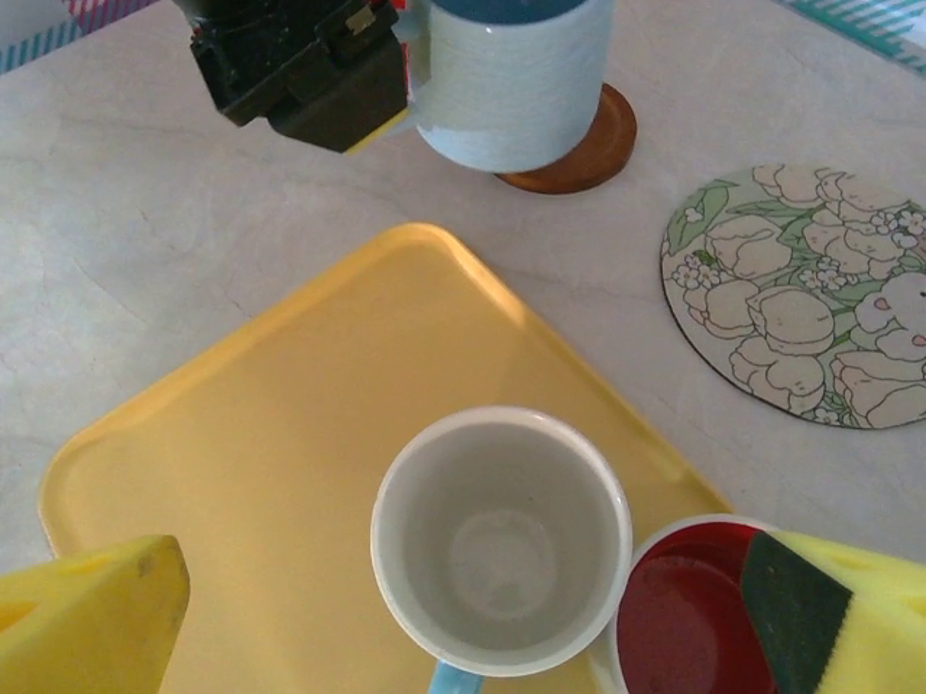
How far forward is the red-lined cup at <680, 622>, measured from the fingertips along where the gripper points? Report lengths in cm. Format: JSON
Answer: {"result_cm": 10}
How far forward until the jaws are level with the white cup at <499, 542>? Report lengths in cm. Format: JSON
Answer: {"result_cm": 13}
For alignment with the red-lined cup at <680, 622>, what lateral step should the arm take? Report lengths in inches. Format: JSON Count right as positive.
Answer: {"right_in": 4}
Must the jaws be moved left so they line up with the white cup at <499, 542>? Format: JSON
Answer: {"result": false}
